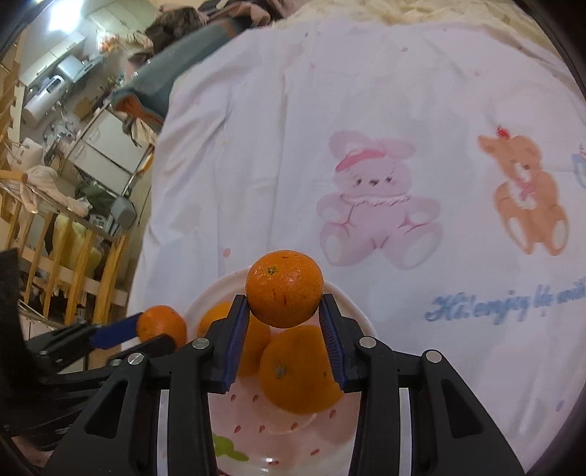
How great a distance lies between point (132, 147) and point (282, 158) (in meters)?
2.581

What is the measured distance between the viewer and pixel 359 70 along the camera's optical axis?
0.837ft

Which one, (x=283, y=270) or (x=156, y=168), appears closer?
(x=283, y=270)

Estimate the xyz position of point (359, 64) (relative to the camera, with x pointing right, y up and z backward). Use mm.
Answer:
(120, 285, -260)

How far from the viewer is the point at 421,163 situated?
173mm

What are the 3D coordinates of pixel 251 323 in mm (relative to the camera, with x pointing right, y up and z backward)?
(-24, -58, -157)

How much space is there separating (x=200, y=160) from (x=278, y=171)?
0.482ft

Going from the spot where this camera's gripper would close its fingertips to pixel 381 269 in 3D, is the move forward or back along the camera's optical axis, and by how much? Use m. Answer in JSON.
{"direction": "forward", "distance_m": 0.031}

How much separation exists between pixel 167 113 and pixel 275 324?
0.430 metres

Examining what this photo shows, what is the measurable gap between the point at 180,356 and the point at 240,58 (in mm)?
546

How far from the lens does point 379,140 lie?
20.3 cm

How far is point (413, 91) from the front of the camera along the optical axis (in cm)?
20.2

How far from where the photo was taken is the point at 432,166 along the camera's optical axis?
165mm

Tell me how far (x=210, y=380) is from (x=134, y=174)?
2.565 metres

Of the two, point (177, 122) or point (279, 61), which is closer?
point (177, 122)

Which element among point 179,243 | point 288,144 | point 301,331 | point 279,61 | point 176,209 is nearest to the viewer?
point 301,331

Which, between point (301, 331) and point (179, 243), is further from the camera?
point (179, 243)

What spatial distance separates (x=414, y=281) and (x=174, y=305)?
23.8 cm

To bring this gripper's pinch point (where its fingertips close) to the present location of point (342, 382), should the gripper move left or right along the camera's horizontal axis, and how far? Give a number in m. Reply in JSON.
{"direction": "right", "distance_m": 0.019}

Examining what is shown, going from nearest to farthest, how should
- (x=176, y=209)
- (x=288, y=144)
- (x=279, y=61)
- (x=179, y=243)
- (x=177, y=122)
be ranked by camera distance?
(x=288, y=144) → (x=179, y=243) → (x=176, y=209) → (x=177, y=122) → (x=279, y=61)

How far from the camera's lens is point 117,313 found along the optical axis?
3.861 feet

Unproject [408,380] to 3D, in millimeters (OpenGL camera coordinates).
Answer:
(45, -50, -62)

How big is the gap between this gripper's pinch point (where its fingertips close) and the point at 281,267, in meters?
0.031

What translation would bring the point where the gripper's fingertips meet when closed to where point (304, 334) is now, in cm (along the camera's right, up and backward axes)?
(1.2, -2.1, -0.5)

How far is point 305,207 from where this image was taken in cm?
21.0

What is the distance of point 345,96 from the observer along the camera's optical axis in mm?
246

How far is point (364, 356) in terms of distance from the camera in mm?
71
